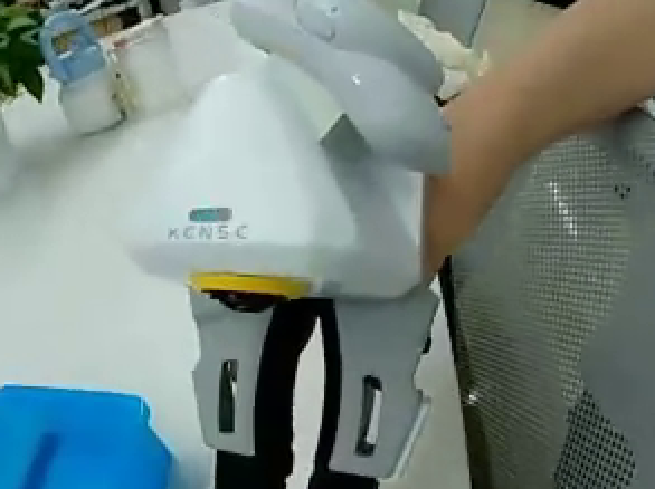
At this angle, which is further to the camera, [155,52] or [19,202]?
[155,52]

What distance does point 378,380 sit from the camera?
0.140 meters

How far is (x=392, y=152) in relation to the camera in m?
0.089

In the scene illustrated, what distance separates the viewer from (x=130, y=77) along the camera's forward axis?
1.996 feet

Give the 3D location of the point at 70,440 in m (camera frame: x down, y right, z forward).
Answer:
(0.122, -0.167, 0.252)

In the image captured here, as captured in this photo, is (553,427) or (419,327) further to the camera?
(553,427)

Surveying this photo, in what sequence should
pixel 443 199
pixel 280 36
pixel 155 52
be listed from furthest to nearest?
pixel 155 52 > pixel 443 199 > pixel 280 36

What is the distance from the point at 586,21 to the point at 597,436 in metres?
0.200

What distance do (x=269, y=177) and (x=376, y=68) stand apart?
0.097 feet

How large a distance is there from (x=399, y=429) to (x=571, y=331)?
0.488ft

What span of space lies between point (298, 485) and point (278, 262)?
179 millimetres

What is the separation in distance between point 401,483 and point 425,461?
0.71 inches

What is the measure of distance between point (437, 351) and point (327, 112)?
0.218 metres

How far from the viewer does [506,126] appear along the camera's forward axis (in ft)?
0.578

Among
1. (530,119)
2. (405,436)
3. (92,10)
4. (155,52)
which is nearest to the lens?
(405,436)

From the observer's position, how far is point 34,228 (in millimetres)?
475

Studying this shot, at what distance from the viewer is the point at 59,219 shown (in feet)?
1.563

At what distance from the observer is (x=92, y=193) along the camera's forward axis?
50.5 centimetres

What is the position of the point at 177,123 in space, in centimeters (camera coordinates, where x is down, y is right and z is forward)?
(-17.0, -19.7, 60.5)

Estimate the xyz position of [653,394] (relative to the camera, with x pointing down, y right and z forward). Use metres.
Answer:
(0.060, 0.156, 0.175)

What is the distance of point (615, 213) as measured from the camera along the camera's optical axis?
0.218 meters

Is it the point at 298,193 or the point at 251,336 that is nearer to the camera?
the point at 298,193

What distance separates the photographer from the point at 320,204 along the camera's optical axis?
0.090 meters
